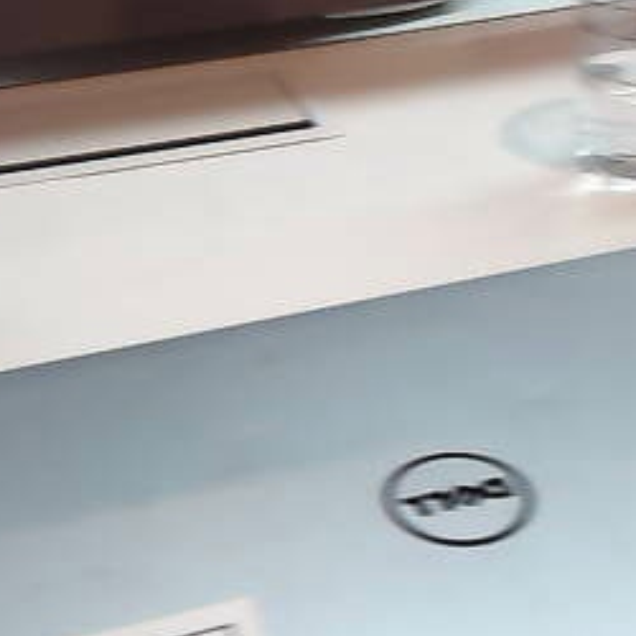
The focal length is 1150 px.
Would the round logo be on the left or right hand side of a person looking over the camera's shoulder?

right

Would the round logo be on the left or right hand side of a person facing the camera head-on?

left

